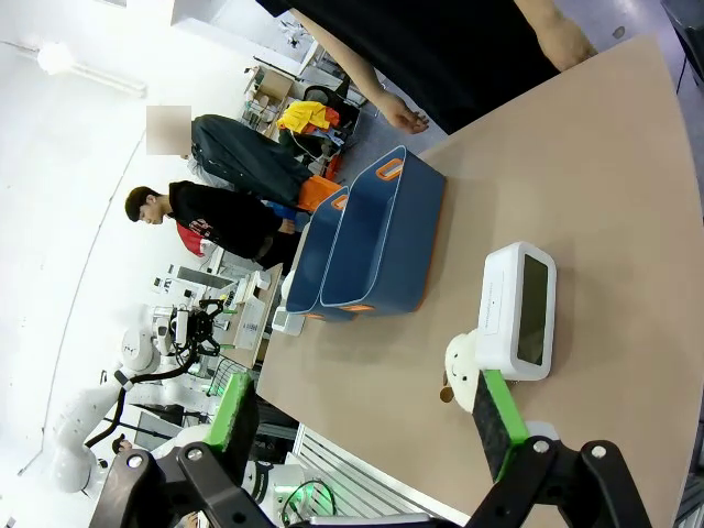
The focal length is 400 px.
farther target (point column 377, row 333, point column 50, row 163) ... point column 50, row 163
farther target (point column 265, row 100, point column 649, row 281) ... point column 265, row 100
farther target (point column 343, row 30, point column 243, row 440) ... point column 343, row 30
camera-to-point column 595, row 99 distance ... 0.410 m
